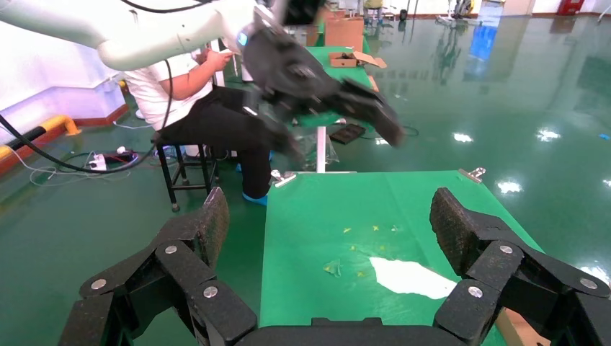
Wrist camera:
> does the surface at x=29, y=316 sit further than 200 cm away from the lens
No.
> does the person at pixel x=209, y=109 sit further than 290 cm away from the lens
No.
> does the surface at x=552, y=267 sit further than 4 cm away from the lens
Yes.
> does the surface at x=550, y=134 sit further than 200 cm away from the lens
Yes.
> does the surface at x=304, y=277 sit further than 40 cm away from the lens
Yes.
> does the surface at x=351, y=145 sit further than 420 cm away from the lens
No.
